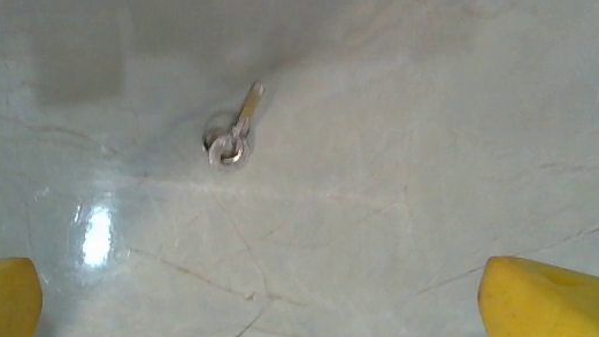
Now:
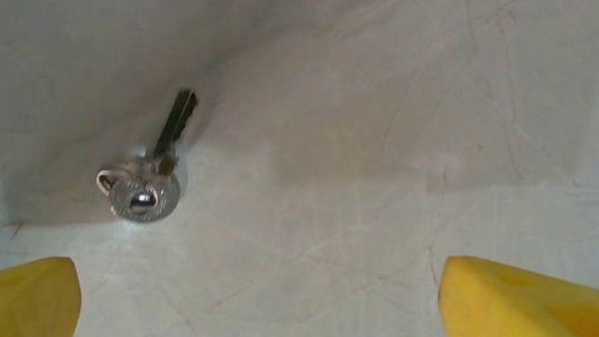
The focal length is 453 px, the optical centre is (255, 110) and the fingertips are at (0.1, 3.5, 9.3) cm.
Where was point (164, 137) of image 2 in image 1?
[243, 114]
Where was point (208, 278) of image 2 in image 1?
[264, 214]
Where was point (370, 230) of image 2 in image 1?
[367, 177]
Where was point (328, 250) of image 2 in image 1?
[341, 191]
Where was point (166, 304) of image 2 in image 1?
[235, 234]
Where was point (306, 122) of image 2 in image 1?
[326, 104]
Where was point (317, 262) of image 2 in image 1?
[334, 201]
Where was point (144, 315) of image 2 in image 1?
[219, 244]
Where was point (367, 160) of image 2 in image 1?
[363, 128]
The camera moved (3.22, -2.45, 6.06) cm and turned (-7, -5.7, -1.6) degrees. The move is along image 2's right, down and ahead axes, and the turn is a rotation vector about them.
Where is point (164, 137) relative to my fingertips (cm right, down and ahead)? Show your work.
Same point in image 1: (243, 114)
Lens distortion: small
Without the rotation = (243, 114) rotated by (7, 5.7, 1.6) degrees = (289, 59)
Shift in x = 289 - 164 = 125 px
Pixels from centre = 289 - 255 = 34 px
Depth = (focal length * move right - pixels from centre * move ahead) / shift = (453 * 3.22 - 34 * 6.06) / 125 = (1458.66 - 206.04) / 125 = 1252.62 / 125 = 10.0 cm
Right of the camera = (x - centre x) * depth / focal length = (164 - 255) * 10.0 / 453 = -2.0 cm
Down from the camera = (y - centre y) * depth / focal length = (137 - 110) * 10.0 / 453 = 0.6 cm
Offset = (right, down, depth) - fingertips = (-2.0, 0.6, 10.0) - (0.1, 3.5, 9.3) = (-2.1, -2.9, 0.7) cm
Between the fingers? no
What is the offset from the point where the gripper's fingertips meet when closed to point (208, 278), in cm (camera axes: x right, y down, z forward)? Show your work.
Same point in image 1: (264, 214)
Lens distortion: small
Without the rotation = (264, 214) rotated by (7, 5.7, 1.6) degrees = (307, 158)
Shift in y = 158 - 278 = -120 px
Pixels from centre = 158 - 110 = 48 px
Depth = (focal length * move down - pixels from centre * move ahead) / shift = (453 * (-2.45) - 48 * 6.06) / (-120) = (-1109.85 - 290.88) / (-120) = -1400.73 / (-120) = 11.7 cm
Right of the camera = (x - centre x) * depth / focal length = (208 - 255) * 11.7 / 453 = -1.2 cm
Down from the camera = (y - centre y) * depth / focal length = (278 - 110) * 11.7 / 453 = 4.3 cm
Offset = (right, down, depth) - fingertips = (-1.2, 4.3, 11.7) - (0.1, 3.5, 9.3) = (-1.3, 0.8, 2.4) cm
Between the fingers? no
